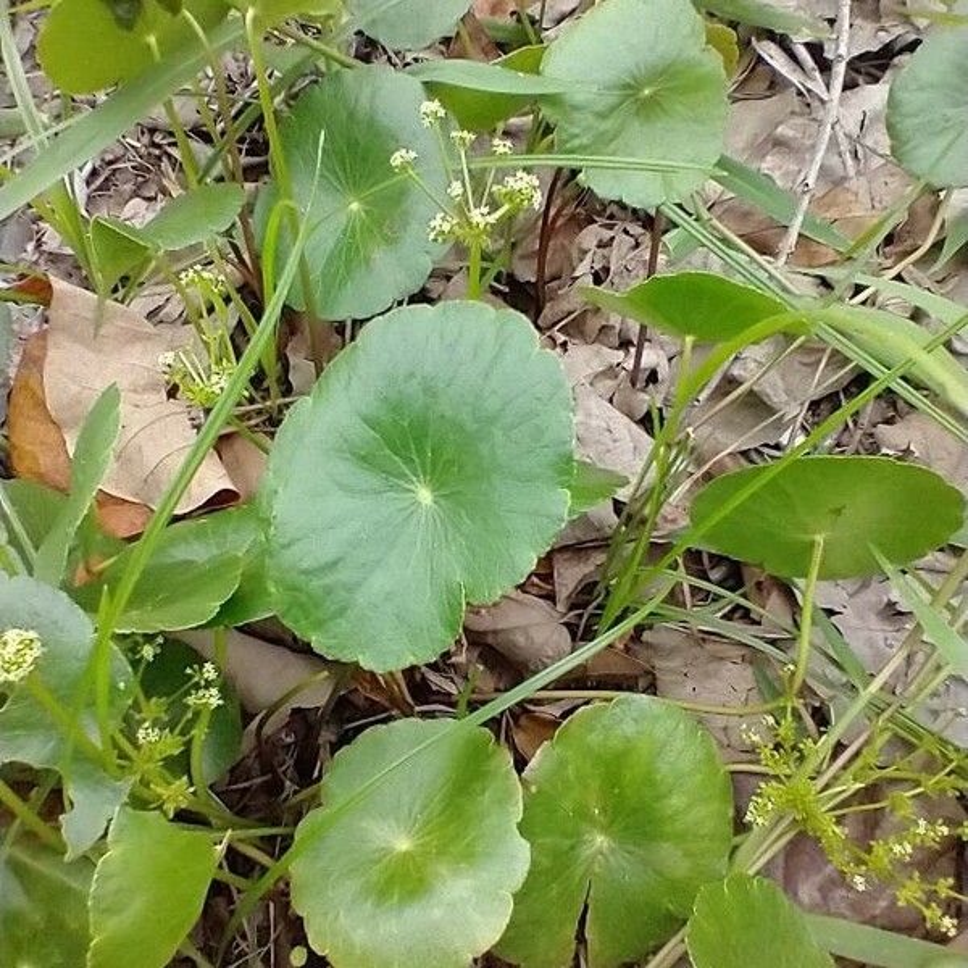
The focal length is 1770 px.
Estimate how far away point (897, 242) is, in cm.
37.8
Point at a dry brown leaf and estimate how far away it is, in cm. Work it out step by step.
Pixel: (142, 397)
Endpoints: (50, 279), (194, 507)
Span in the image = sqrt((194 - 50)^2 + (507 - 279)^2) = 270 px
True span: about 5.2 cm
Depth = focal length * true span / span in the image = 1770 * 5.2 / 270 = 34.1 cm
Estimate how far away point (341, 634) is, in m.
0.28
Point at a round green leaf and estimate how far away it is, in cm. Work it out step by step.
Pixel: (417, 483)
Endpoints: (320, 650), (513, 312)
Span in the image = sqrt((513 - 320)^2 + (650 - 312)^2) = 389 px
True span: about 6.1 cm
Depth = focal length * true span / span in the image = 1770 * 6.1 / 389 = 27.8 cm
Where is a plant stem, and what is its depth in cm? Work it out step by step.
Pixel: (807, 618)
Endpoints: (794, 700), (818, 534)
Span in the image = sqrt((818 - 794)^2 + (700 - 534)^2) = 168 px
True span: about 2.8 cm
Depth = focal length * true span / span in the image = 1770 * 2.8 / 168 = 29.5 cm
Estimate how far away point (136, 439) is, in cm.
33.6
